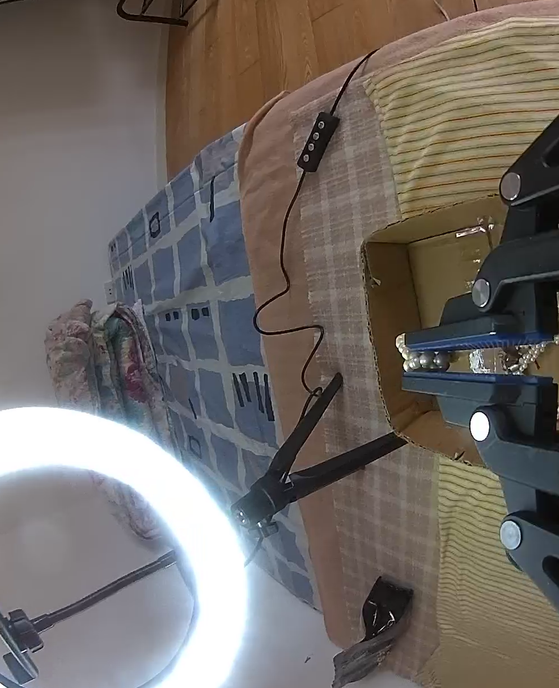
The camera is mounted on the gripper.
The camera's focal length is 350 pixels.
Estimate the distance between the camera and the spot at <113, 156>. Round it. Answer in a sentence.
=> The spot at <113, 156> appears at a camera distance of 1.26 m.
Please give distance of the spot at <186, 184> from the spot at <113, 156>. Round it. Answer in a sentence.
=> The 3D distance between the spot at <186, 184> and the spot at <113, 156> comes to 0.99 m.
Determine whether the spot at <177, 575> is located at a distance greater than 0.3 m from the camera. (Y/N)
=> Y
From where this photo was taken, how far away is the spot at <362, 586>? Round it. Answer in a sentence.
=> The distance from the camera to the spot at <362, 586> is 0.45 m.
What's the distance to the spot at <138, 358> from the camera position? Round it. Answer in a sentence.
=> Along the camera's viewing axis, the spot at <138, 358> is 0.97 m out.
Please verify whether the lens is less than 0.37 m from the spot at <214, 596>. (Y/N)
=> Y
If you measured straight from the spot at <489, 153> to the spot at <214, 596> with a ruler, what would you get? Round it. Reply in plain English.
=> Straight-line distance, the spot at <489, 153> to the spot at <214, 596>: 0.39 m.
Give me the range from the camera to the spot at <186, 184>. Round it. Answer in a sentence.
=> The spot at <186, 184> is at a depth of 0.63 m.
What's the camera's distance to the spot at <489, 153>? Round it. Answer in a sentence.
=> The camera sees the spot at <489, 153> at a depth of 0.20 m.
